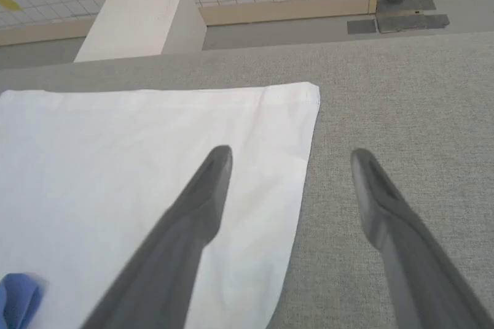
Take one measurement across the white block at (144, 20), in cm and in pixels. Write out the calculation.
Physical size ≈ 27.4 cm
Edges: (91, 25), (202, 16)
Size in the image = sqrt((202 - 91)^2 + (25 - 16)^2) = 111 px
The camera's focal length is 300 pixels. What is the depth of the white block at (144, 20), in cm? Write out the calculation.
Depth = focal length * physical size / size in the image = 300 * 27.4 / 111 = 74.1 cm
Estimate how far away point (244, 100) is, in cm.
26.9
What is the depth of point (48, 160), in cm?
26.8
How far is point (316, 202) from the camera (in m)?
0.211
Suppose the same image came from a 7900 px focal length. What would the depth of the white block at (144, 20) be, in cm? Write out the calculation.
Depth = focal length * physical size / size in the image = 7900 * 27.4 / 111 = 1950.1 cm
